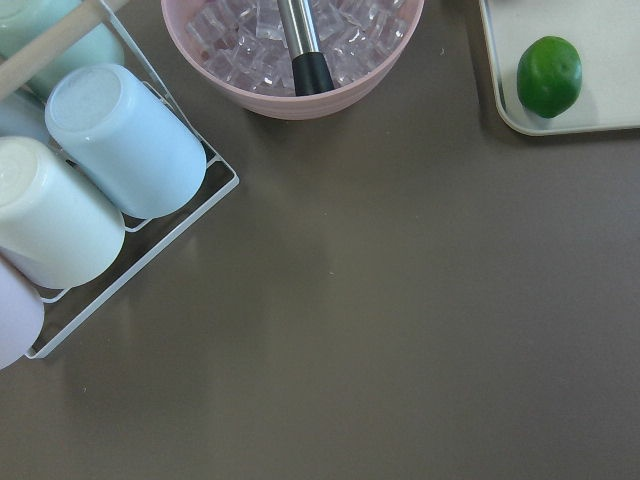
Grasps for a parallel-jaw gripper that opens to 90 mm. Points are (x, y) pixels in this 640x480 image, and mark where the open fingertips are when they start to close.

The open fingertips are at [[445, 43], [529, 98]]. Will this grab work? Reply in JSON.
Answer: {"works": false, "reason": "finger_hits_object"}

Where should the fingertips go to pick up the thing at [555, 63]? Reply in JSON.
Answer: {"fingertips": [[531, 40], [550, 130]]}

